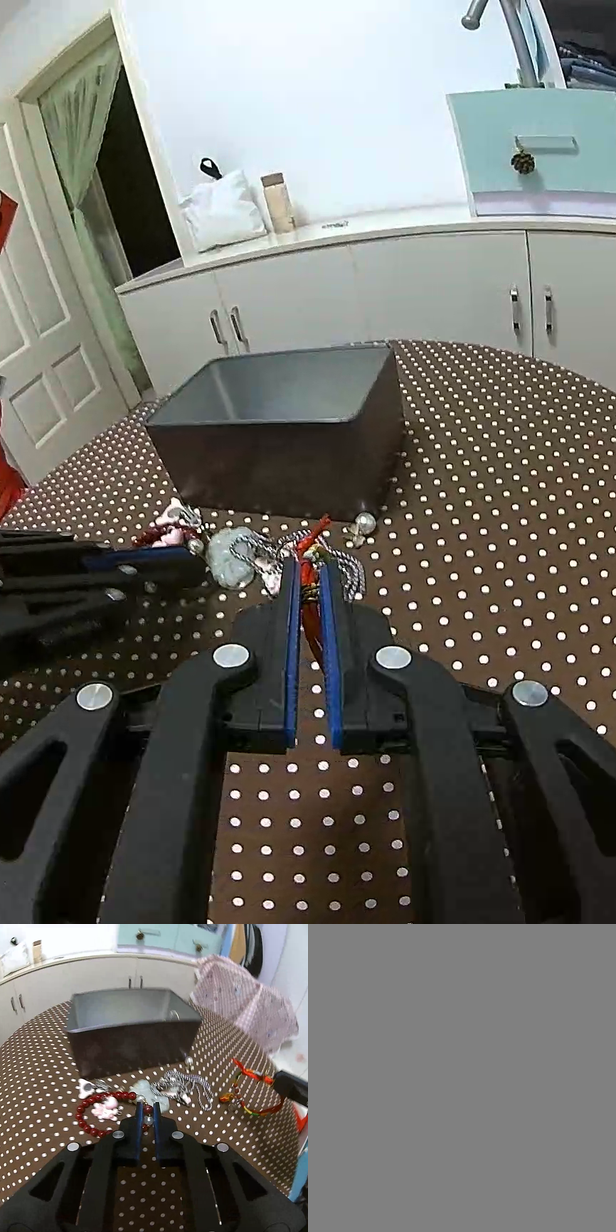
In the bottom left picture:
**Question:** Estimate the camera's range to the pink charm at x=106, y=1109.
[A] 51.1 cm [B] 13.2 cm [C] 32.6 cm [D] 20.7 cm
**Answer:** B

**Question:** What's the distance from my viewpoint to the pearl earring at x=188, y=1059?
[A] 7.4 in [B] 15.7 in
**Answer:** A

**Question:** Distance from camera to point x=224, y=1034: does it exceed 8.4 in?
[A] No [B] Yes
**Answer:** B

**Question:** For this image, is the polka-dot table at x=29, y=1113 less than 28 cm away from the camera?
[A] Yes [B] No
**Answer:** A

